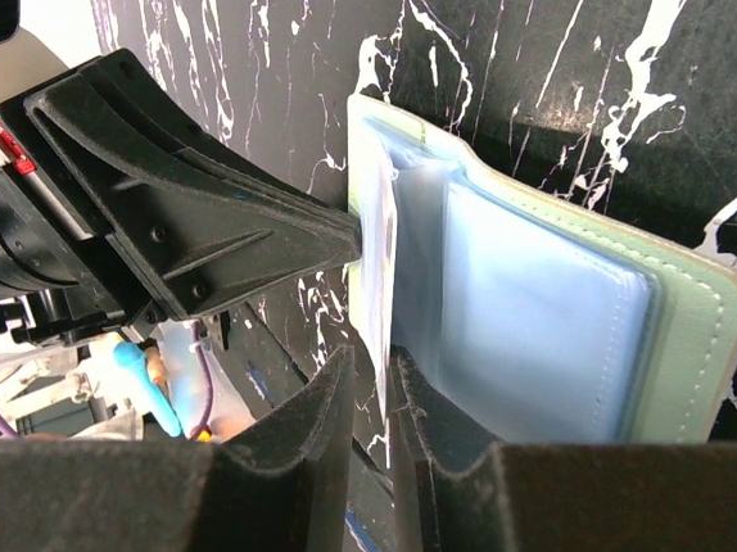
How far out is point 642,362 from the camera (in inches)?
3.91

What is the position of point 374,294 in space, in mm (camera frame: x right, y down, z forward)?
(2, 6, 170)

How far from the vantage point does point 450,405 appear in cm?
9.8

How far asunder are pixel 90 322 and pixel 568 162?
1.380 ft

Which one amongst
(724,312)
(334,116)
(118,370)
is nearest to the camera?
(724,312)

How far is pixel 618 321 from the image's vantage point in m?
0.101

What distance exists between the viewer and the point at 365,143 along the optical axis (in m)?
0.179

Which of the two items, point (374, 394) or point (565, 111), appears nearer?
point (565, 111)

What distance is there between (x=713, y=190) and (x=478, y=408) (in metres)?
0.077

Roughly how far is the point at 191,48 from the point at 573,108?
28.9cm

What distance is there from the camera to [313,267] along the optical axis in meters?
0.208

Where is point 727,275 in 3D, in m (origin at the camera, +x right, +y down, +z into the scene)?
(0.066, 0.000, 0.090)

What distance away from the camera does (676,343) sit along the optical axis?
0.095 metres

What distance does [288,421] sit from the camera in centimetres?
8.9

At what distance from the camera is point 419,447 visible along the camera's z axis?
7.5cm

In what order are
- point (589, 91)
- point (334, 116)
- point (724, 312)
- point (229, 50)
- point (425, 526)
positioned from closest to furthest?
point (425, 526) < point (724, 312) < point (589, 91) < point (334, 116) < point (229, 50)

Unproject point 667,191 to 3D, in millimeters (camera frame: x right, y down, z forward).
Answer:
(64, -18, 107)

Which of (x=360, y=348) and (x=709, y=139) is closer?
(x=709, y=139)

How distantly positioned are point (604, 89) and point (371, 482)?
0.242m

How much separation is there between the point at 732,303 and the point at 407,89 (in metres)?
0.117

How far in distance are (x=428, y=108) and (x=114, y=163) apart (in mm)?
108

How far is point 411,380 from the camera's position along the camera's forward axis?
0.368 feet
